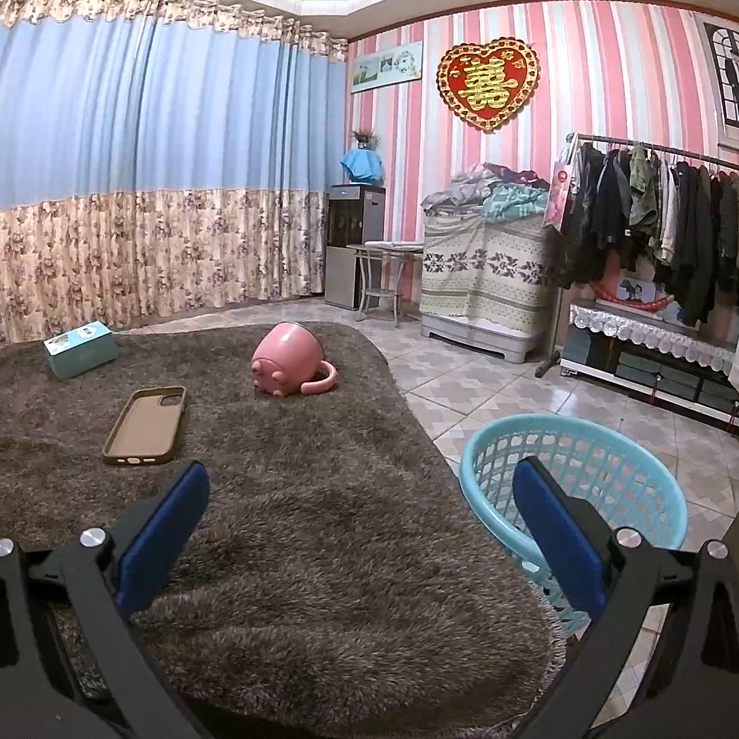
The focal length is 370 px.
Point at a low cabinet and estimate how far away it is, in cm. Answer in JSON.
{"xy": [654, 353], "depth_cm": 148.0}
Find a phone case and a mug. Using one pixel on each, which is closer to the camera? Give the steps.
Phone case: pixel (147, 425), depth: about 34.6 cm
Mug: pixel (288, 362), depth: about 42.2 cm
Comparison: 34.6 < 42.2
Closer: phone case
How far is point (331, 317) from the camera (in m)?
2.722
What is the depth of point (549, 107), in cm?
182.2
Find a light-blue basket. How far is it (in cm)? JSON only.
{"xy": [575, 486], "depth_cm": 39.9}
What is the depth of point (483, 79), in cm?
205.9
